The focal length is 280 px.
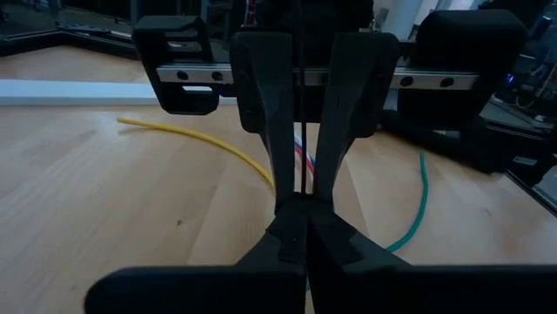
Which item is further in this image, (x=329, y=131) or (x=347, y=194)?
(x=347, y=194)

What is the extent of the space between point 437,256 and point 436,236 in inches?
1.04

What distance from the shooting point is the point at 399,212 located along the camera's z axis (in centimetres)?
26.4

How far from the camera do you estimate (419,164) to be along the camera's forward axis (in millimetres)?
363

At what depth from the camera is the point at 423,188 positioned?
31.1cm

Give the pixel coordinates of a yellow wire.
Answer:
[203,138]

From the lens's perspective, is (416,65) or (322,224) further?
(416,65)

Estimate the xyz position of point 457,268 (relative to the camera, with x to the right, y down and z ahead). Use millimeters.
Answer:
(23, 14, 36)

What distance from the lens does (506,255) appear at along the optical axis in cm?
24.3

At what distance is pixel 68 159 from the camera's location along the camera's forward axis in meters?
0.23

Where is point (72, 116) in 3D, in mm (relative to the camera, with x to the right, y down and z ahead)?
(-212, -44, 285)

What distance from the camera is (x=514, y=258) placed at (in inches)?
9.47

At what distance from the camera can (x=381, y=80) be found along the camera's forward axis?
0.426ft

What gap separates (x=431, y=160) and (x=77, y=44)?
59.4 cm

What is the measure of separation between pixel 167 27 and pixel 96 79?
305 millimetres

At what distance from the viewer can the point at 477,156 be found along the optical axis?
38.8cm

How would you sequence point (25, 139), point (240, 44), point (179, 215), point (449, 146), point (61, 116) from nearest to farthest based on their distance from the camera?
point (240, 44) → point (179, 215) → point (25, 139) → point (61, 116) → point (449, 146)

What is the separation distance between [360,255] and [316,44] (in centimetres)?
10.7
